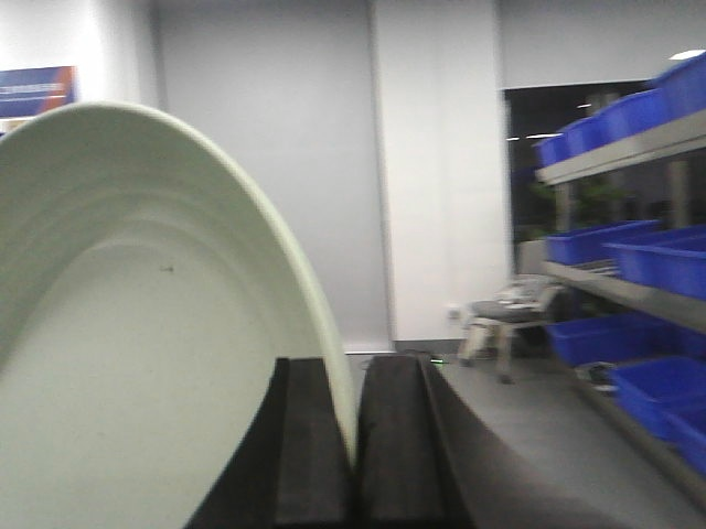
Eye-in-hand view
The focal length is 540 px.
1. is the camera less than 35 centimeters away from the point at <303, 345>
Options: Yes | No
Yes
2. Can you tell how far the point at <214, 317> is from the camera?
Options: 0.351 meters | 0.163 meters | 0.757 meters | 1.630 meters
0.163 meters
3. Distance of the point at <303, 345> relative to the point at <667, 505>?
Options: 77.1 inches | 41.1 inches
77.1 inches
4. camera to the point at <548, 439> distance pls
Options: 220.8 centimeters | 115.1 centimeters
220.8 centimeters
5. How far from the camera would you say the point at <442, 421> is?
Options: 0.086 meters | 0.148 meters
0.086 meters
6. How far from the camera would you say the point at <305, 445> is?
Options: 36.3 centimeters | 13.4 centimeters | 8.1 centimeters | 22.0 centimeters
8.1 centimeters
